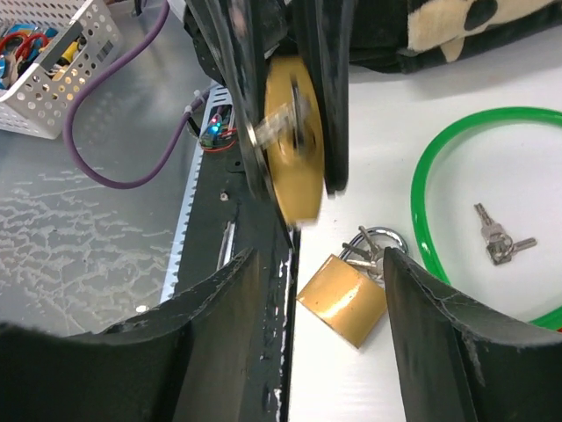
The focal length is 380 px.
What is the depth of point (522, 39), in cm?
42.2
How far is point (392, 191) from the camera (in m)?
0.365
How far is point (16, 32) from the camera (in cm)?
58.9
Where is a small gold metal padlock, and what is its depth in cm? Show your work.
Position in the image: (342, 296)
Opposite edges: (315, 274), (375, 323)
Size in pixels = sqrt((375 - 315)**2 + (323 - 274)**2) = 77 px
Physical size ~ 6.4 cm
Depth = focal length * physical size / size in pixels = 380 * 6.4 / 77 = 31.6 cm
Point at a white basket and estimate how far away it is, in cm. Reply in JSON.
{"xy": [28, 109], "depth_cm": 45.9}
